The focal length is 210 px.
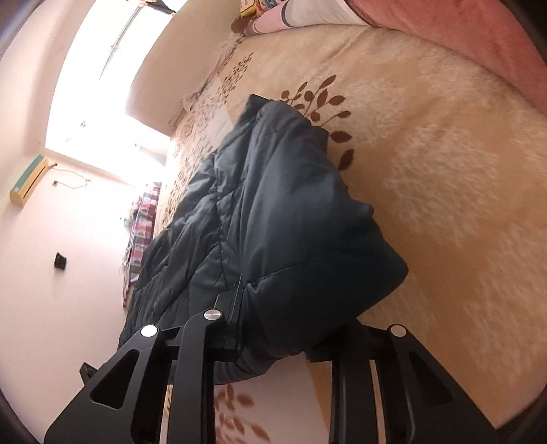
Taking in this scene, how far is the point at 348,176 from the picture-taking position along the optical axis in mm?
184

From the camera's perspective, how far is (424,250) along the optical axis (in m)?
0.119

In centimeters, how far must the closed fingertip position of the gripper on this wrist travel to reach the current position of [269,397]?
14.6

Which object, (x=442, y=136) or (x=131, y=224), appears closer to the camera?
(x=442, y=136)

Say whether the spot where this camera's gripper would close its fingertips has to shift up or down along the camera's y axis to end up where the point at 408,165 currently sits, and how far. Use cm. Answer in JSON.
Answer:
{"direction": "up", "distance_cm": 8.3}

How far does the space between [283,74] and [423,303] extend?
1.600ft

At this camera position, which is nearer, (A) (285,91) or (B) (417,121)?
(B) (417,121)

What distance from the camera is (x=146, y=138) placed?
2.826m

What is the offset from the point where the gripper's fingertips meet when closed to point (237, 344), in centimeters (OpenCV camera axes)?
(-1.4, 0.7, -6.1)

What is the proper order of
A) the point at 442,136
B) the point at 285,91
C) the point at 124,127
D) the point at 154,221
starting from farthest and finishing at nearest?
the point at 124,127 > the point at 154,221 > the point at 285,91 > the point at 442,136

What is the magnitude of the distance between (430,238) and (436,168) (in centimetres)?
5.4

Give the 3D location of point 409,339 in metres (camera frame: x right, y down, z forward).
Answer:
(0.051, 0.043, 0.058)

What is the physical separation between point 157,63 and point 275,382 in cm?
194.1

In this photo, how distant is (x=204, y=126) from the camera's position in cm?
73.8

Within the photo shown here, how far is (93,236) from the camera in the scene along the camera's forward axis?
1.642 m

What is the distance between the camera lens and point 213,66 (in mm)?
1131

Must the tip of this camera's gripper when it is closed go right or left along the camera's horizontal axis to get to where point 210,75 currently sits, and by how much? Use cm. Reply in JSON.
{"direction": "left", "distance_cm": 42.5}

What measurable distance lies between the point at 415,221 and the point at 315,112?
19.7 cm

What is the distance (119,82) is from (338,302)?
3552 millimetres

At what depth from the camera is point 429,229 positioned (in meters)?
0.117

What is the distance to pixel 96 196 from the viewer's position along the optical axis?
1.925 metres

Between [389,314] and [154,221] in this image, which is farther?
[154,221]

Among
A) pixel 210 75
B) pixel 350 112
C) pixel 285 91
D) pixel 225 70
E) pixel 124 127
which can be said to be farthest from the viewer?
pixel 124 127

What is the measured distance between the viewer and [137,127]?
2.629 metres

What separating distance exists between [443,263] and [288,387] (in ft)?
0.562

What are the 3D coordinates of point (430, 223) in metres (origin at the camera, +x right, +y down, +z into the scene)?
(0.109, 0.000, 0.117)

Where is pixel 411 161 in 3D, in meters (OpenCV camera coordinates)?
(0.110, -0.050, 0.137)
